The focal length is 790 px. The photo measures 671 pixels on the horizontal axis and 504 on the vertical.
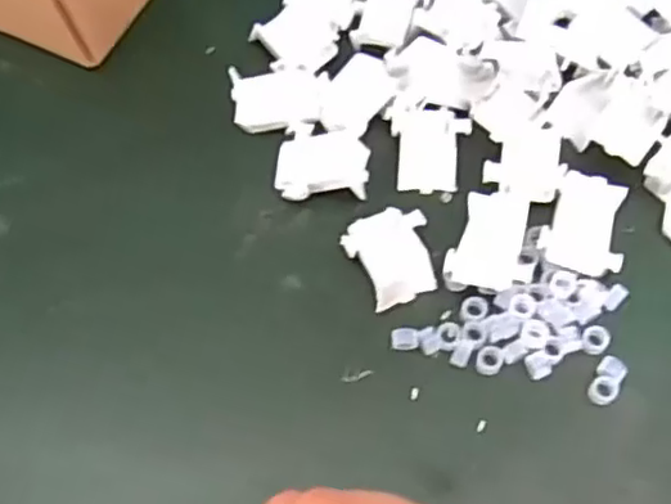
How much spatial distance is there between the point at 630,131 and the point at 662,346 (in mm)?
81

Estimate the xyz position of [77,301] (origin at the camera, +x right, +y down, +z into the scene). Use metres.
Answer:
(-0.091, 0.018, 0.289)

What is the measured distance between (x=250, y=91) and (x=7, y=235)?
0.343 ft

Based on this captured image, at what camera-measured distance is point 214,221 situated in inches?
11.91

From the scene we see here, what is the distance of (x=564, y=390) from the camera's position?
263 millimetres

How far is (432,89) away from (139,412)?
6.26 inches

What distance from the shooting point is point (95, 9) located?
1.039ft

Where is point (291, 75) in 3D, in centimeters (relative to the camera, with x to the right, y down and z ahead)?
(-1.7, -7.0, 31.7)

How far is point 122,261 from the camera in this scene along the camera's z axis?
297 millimetres

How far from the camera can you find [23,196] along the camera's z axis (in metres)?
0.318

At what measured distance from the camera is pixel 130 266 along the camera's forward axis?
0.295 meters

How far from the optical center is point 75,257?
29.8 cm

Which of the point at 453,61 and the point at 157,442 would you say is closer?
the point at 157,442

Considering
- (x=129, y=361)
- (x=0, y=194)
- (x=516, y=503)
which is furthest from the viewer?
(x=0, y=194)

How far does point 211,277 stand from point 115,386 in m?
0.050

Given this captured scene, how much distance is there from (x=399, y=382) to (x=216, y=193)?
0.335 ft

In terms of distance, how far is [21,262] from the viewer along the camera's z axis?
295 millimetres

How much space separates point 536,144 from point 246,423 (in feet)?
0.473

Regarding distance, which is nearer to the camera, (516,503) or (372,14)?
(516,503)

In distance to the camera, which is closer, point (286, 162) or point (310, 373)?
point (310, 373)

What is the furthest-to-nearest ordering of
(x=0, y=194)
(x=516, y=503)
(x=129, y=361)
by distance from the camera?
(x=0, y=194)
(x=129, y=361)
(x=516, y=503)

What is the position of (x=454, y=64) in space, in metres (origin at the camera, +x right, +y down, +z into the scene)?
(0.046, -0.073, 0.306)

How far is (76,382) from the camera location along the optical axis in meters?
0.277
